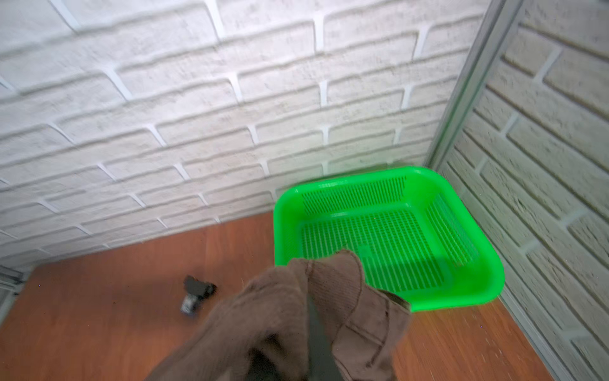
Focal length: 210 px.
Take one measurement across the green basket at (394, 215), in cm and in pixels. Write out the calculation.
Real size ≈ 38.1 cm
Edge pixels: (275, 253), (481, 231)
Size in pixels = sqrt((481 - 275)^2 + (253 - 231)^2) = 207 px
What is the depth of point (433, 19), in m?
0.34
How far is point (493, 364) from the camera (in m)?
0.35
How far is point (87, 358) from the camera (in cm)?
45.2
